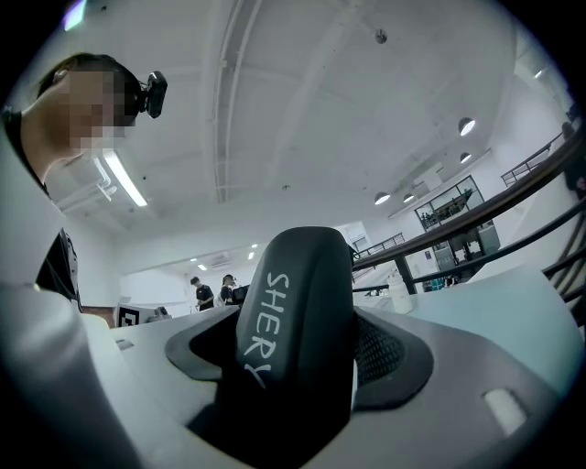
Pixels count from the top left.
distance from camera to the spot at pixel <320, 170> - 3.936 m
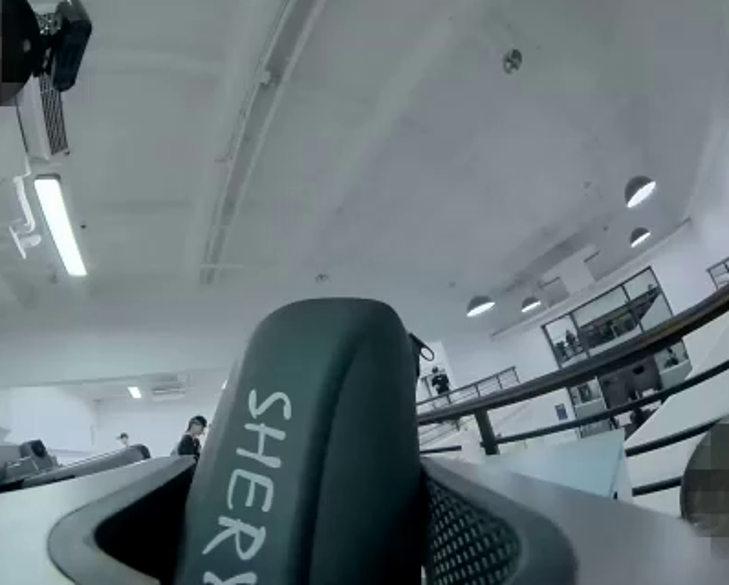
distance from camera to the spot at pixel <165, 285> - 3.308 m
